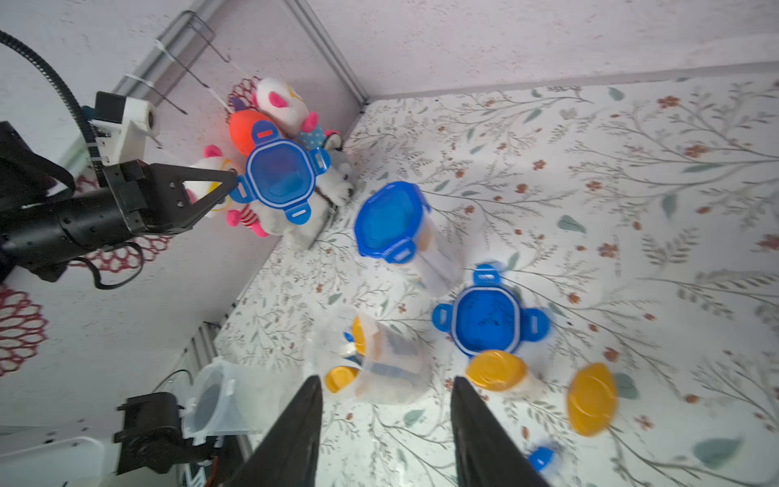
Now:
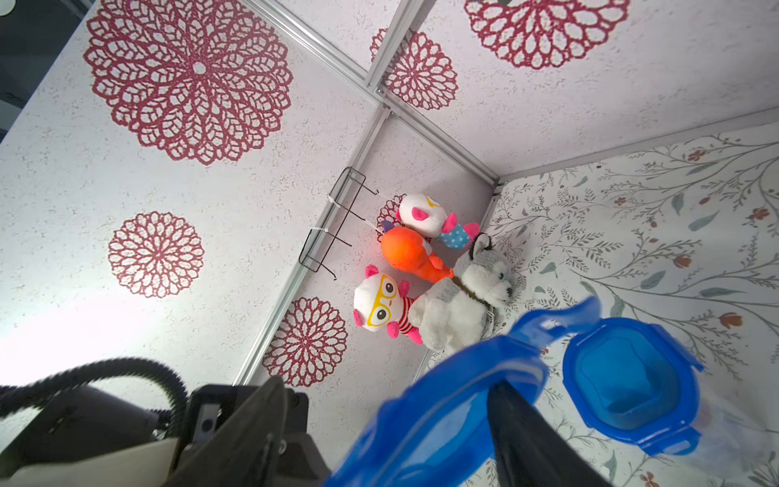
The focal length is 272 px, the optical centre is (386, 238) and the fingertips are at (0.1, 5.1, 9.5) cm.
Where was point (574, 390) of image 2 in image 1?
[359, 235]
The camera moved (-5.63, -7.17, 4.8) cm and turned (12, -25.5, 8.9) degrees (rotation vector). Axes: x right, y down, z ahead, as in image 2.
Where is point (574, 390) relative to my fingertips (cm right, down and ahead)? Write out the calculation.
In image 1: (359, 235)
Lens distortion: small, but non-square pixels can throw off triangulation
Depth by eye ≈ 23.3 cm
Right of the camera ≈ 16.1 cm
Down from the camera ≈ 12.2 cm
From the fingertips = (right, down, depth) - fingertips = (16.1, 12.2, 23.3) - (0.1, 5.1, 9.5) = (16.0, 7.1, 13.8) cm
Between the fingers? no
